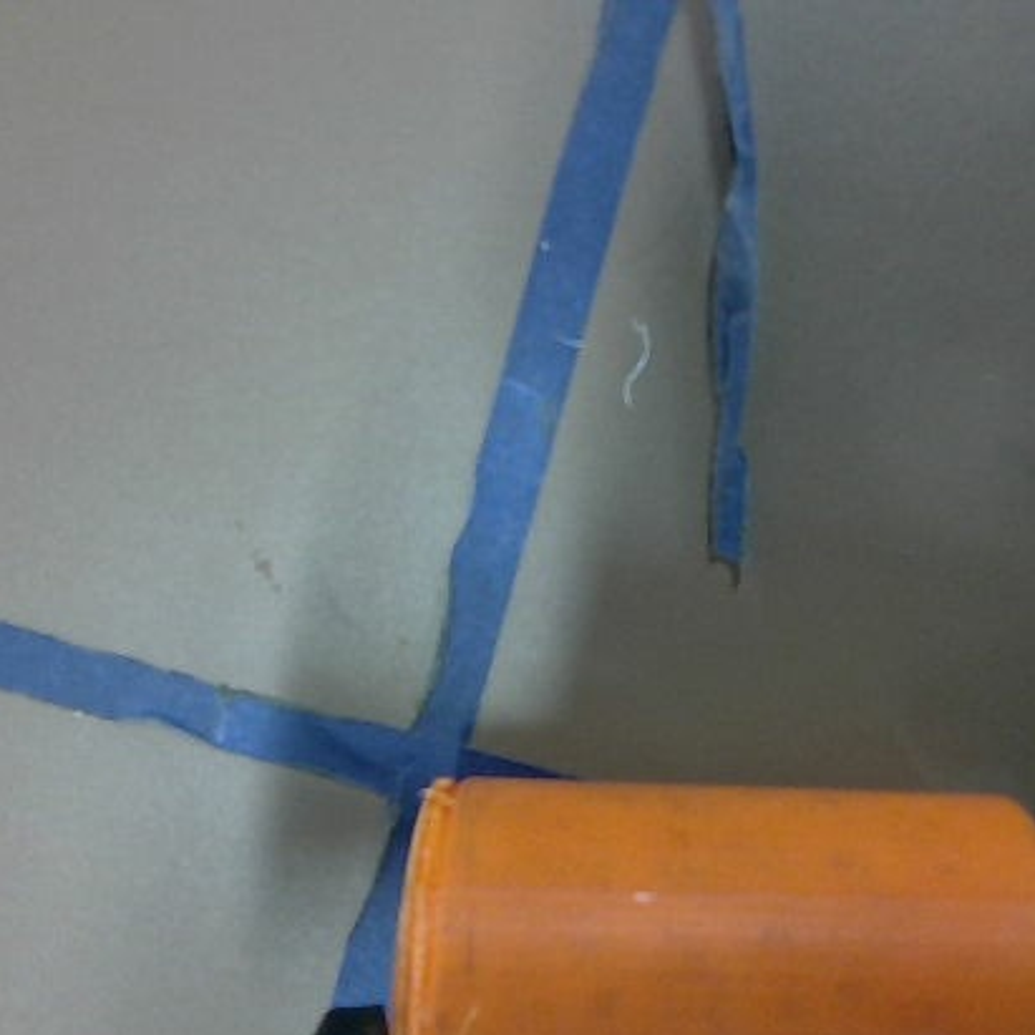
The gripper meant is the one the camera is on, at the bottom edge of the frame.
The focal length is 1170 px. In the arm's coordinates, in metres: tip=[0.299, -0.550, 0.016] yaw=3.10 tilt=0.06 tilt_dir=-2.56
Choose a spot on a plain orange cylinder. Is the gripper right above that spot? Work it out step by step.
Plain orange cylinder: pixel (741, 965)
Going straight down, the gripper lands at: (734, 1027)
Error right in the picture ≈ -0.002 m
Error up in the picture ≈ 0.017 m
Picture right, in the arm's axes = (cos(yaw), sin(yaw)) = (cos(3.10), sin(3.10)) = (-0.999, 0.042)
Picture up, in the arm's axes = (-sin(yaw), cos(yaw)) = (-0.042, -0.999)
Move = error right · picture right + error up · picture up = -0.002 · (-0.999, 0.042) + 0.017 · (-0.042, -0.999) = (0.001, -0.017) m
Target = tip + move = (0.299, -0.550) + (0.001, -0.017) = (0.300, -0.567) m
Distance to move = √(0.001² + (-0.017)²) = 0.017 m
Lined up (within 0.02 m)? 0.017 < 0.02, so yes
